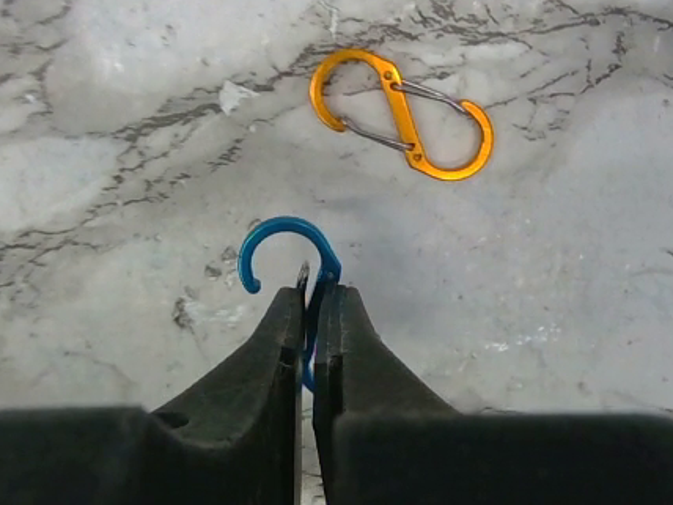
If the photo is rotated 90 degrees clockwise, which ends up farther right: the yellow clip at pixel (393, 85) or the blue clip at pixel (330, 269)? -> The yellow clip.
If the items were numbered upward starting from the bottom of the picture, which of the blue clip at pixel (330, 269) or the yellow clip at pixel (393, 85) gets the smaller number? -> The blue clip.
